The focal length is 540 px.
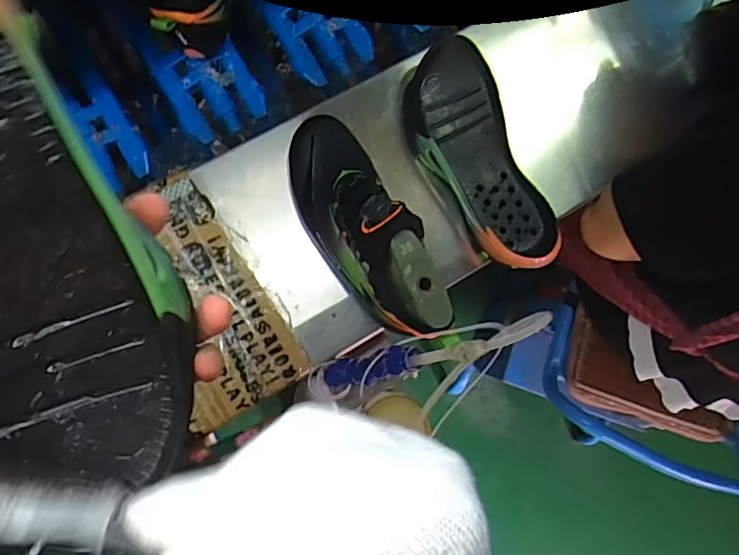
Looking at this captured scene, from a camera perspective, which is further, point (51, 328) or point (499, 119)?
point (499, 119)

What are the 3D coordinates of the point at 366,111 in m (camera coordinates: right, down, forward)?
(-0.003, -0.179, 0.578)

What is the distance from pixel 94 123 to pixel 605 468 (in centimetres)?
139.6

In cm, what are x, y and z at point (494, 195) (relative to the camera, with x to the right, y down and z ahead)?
(13.3, -8.7, 57.0)

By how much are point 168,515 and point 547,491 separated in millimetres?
1584

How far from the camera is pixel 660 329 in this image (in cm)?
68.0

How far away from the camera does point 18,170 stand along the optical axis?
0.585 ft

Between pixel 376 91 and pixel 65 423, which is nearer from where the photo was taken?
pixel 65 423

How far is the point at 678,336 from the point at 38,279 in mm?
682

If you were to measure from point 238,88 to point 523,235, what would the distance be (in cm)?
35.3

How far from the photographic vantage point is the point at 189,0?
1.713ft

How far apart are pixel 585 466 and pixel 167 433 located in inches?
56.71

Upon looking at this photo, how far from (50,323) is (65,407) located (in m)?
0.035

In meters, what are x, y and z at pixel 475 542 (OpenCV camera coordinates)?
(0.033, 0.083, 0.168)

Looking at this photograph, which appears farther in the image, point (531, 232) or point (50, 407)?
point (531, 232)

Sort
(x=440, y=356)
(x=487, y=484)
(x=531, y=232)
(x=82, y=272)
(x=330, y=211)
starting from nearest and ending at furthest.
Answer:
(x=82, y=272), (x=440, y=356), (x=330, y=211), (x=531, y=232), (x=487, y=484)

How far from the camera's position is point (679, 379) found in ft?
2.284

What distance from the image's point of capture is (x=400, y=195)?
1.892 feet

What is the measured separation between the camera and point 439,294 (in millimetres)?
459

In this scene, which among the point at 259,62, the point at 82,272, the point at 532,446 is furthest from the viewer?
the point at 532,446

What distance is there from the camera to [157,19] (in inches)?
19.14

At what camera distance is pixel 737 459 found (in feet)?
3.084

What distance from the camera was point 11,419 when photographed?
207 millimetres
